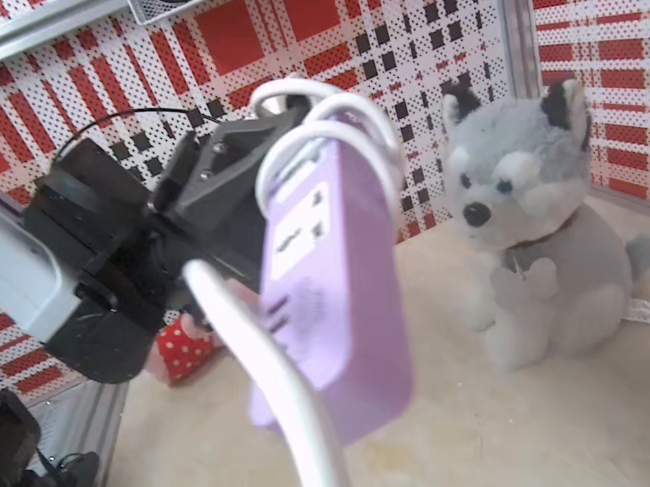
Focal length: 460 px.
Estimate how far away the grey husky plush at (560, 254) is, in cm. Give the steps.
Actual span ~ 21.1 cm
Edge pixels: (540, 101), (573, 353)
Span in pixels = sqrt((573 - 540)**2 + (353 - 101)**2) = 254 px
Depth = focal length * actual span / span in pixels = 460 * 21.1 / 254 = 38.2 cm
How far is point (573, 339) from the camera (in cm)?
42.4
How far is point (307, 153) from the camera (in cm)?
21.7
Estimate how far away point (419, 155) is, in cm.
75.8
